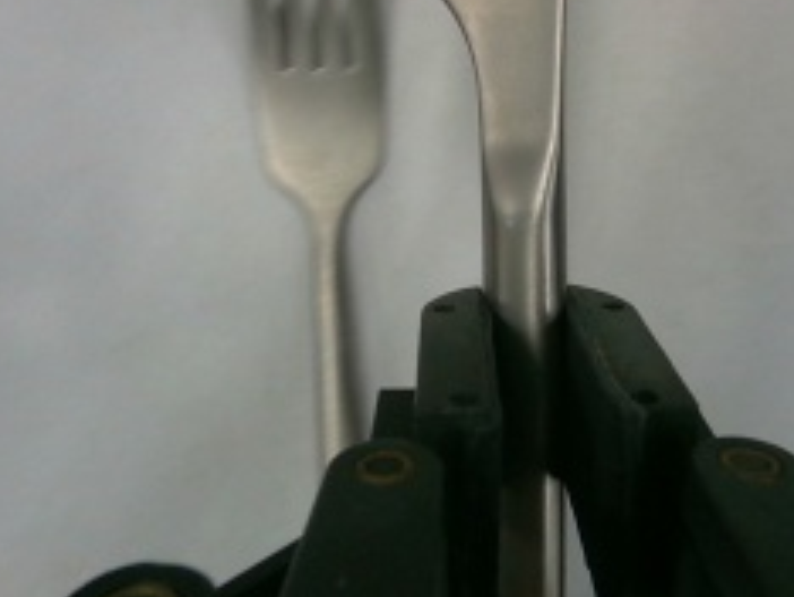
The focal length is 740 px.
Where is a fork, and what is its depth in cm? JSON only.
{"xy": [313, 32], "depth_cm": 14.1}
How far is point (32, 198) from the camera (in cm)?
13.5
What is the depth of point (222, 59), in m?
0.139
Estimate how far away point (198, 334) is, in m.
0.137
